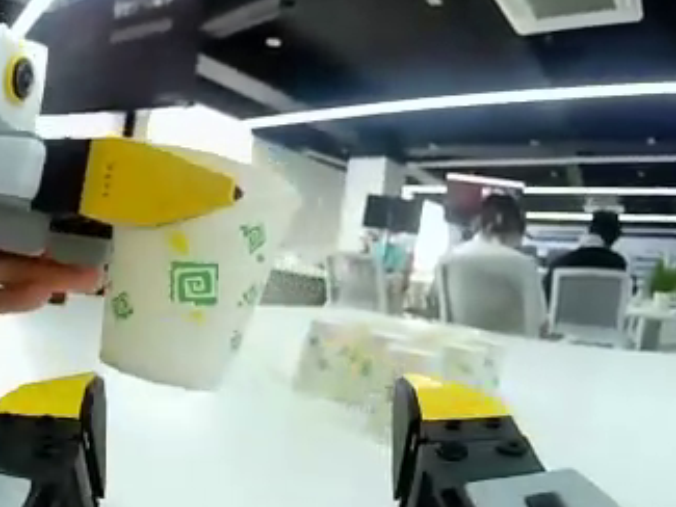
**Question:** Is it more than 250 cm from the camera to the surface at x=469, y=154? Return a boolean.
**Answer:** True

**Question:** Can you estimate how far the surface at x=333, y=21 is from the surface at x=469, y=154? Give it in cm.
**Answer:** 323.1 cm.

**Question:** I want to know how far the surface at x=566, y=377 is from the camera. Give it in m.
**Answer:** 0.687 m.

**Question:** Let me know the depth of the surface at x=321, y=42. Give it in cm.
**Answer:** 387.0 cm.

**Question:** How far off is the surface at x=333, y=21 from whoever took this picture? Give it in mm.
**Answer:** 3494 mm.

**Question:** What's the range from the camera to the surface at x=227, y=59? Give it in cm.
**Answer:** 435.3 cm.

